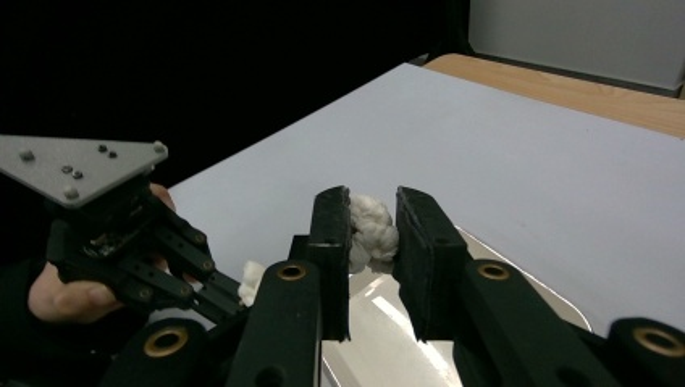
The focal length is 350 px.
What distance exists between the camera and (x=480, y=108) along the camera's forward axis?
0.453 meters

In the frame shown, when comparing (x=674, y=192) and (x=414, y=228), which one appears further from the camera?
(x=674, y=192)

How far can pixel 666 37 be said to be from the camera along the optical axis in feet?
3.675

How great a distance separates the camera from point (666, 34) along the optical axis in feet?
3.660

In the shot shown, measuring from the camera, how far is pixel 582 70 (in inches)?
52.41

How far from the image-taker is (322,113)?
1.886 feet

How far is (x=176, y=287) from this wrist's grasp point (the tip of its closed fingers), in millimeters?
156

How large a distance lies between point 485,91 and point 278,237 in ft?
1.131

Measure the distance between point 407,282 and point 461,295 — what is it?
0.016 meters

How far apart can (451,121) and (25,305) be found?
0.452 metres

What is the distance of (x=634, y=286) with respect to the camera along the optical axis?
0.236m

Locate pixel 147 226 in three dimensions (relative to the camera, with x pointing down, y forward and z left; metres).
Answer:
(0.020, 0.218, 0.121)

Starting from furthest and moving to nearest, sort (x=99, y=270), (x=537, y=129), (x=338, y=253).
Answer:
(x=537, y=129) > (x=99, y=270) > (x=338, y=253)

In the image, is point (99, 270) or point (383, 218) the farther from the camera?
point (99, 270)

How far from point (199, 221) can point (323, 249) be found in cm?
40.1

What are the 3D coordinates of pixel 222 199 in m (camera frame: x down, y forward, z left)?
(0.006, 0.463, 0.157)

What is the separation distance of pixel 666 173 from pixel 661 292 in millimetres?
127

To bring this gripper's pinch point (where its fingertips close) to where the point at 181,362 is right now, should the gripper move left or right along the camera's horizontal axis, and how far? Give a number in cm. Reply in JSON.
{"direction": "left", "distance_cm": 3.3}

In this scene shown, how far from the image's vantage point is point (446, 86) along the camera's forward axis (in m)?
0.526

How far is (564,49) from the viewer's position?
52.50 inches

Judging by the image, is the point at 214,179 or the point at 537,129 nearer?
the point at 537,129

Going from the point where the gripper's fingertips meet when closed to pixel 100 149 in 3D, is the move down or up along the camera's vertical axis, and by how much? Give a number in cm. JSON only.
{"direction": "up", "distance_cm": 3.2}

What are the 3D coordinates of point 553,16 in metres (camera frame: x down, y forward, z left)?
(-0.670, 1.309, -0.800)

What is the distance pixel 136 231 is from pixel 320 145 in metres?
0.314

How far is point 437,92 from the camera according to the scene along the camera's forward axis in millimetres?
518

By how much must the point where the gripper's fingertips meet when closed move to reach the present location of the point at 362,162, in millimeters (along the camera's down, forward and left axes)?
(-49, 326, -18)

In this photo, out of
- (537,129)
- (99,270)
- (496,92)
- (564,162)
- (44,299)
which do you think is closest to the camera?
(99,270)
